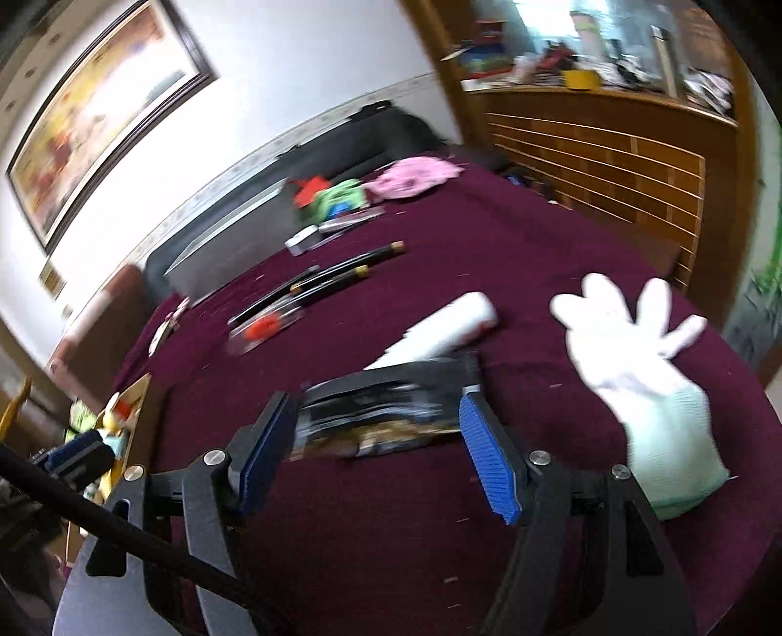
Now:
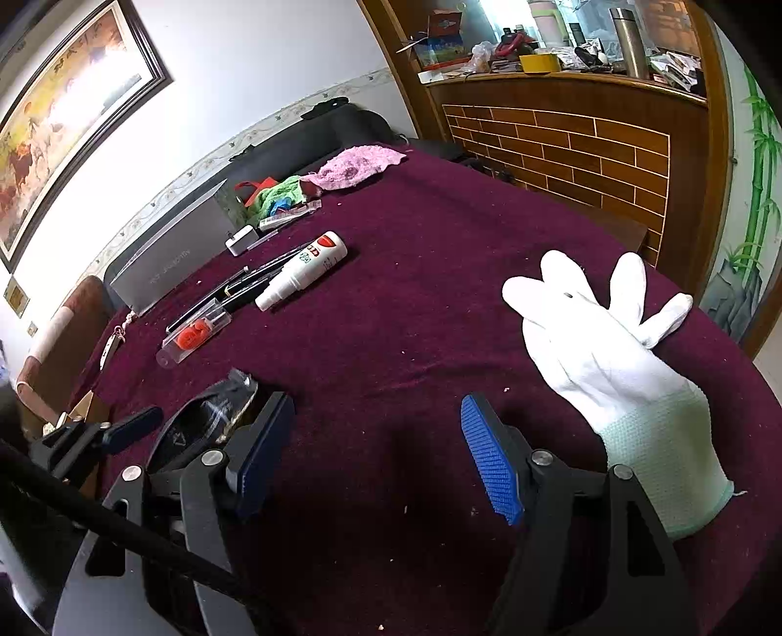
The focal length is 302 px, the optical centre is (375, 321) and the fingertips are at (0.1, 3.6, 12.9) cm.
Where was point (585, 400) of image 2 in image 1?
[614, 396]
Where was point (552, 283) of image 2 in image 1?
[593, 301]
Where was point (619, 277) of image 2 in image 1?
[647, 299]
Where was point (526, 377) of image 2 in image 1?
[570, 376]
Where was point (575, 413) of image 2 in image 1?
[605, 407]
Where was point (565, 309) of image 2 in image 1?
[604, 324]
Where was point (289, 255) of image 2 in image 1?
[360, 259]
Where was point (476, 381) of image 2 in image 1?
[530, 379]
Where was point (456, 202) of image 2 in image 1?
[512, 220]
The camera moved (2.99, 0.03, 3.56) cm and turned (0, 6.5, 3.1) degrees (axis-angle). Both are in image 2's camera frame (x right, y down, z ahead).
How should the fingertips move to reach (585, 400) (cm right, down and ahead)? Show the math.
In image 1: (614, 396)
Lens distortion: too large to triangulate
Estimated depth ~ 11.1 cm
Right of the camera ~ 9.7 cm
Down from the camera ~ 3.6 cm
From the fingertips = (right, down, depth) - fingertips = (9.7, 3.6, 11.1) - (0.1, 3.6, 12.9) = (9.6, 0.0, -1.8) cm
Is that point where the fingertips would close? no
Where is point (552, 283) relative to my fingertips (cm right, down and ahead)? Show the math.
In image 1: (593, 301)
Lens distortion: too large to triangulate
Estimated depth ~ 15.0 cm
Right of the camera ~ 10.1 cm
Down from the camera ~ -2.2 cm
From the fingertips = (right, down, depth) - fingertips = (10.1, -2.2, 15.0) - (0.1, 3.6, 12.9) = (10.0, -5.8, 2.1) cm
Is that point where the fingertips would close? no
